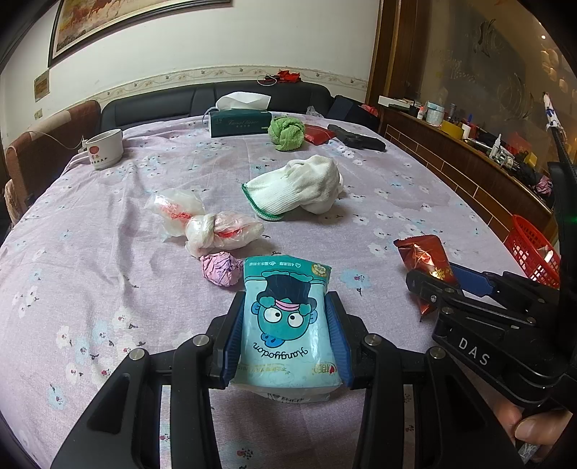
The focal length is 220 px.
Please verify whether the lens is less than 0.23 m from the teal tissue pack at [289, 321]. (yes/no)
yes
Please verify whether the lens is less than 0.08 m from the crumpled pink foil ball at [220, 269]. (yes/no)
no
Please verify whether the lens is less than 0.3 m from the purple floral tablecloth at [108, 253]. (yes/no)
yes
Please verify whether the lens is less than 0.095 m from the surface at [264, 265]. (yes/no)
no
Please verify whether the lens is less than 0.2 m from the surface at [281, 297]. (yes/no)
yes
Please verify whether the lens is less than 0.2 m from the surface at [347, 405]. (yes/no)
yes
